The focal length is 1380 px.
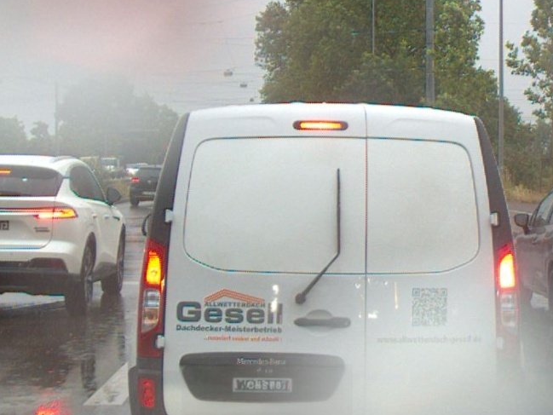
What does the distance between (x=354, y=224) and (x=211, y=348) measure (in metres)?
0.77

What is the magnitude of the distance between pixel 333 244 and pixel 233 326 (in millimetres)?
533

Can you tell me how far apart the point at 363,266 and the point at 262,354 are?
542mm

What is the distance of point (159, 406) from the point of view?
19.0 ft

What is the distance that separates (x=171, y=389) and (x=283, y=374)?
475mm

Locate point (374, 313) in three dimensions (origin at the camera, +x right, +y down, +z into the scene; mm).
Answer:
(409, 421, 5748)

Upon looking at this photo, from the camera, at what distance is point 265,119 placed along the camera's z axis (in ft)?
19.1

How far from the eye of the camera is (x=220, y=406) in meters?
5.73

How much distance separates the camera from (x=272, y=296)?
5767 mm

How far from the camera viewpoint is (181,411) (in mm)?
5754

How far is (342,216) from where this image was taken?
18.9ft

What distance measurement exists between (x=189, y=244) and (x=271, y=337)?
0.51 meters

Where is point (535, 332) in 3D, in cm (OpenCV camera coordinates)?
(110, 51, 581)

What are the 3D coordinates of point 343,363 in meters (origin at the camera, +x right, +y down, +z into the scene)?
(0.28, 0.61, 5.72)

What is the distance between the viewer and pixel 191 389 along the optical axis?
5.76m

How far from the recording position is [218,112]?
19.3 ft

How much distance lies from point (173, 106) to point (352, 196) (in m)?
0.83

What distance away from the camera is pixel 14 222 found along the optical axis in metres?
14.3
